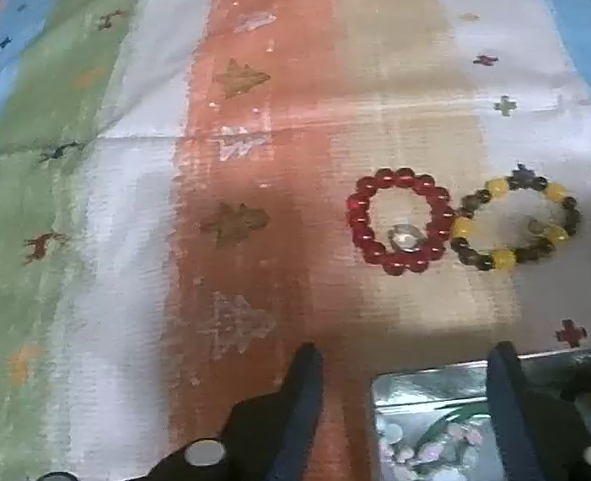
The surface at (517, 310) sits 27 cm from the camera.
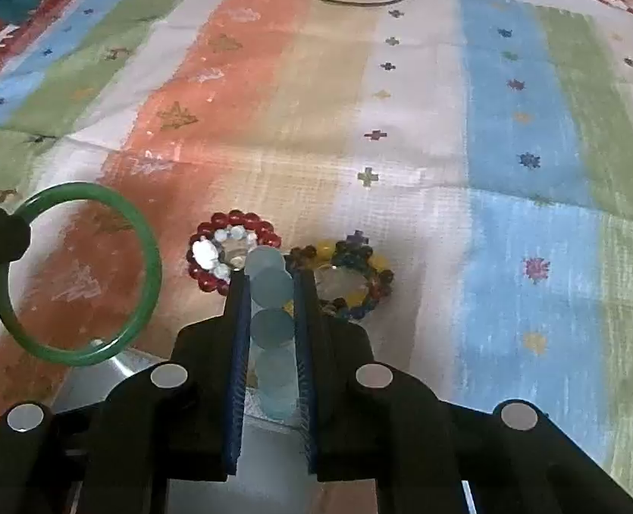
The surface at (606, 195) sits 35 cm from the camera.
